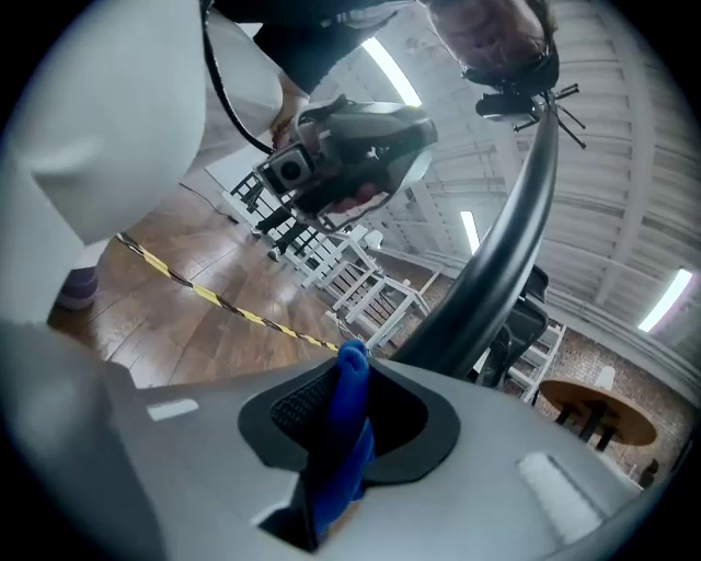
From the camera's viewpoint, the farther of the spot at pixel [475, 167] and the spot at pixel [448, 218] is the spot at pixel [448, 218].
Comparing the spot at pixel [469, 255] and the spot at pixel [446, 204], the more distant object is the spot at pixel [469, 255].
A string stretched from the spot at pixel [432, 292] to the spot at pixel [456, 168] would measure 2.85 m.
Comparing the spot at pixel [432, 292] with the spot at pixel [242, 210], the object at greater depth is the spot at pixel [432, 292].
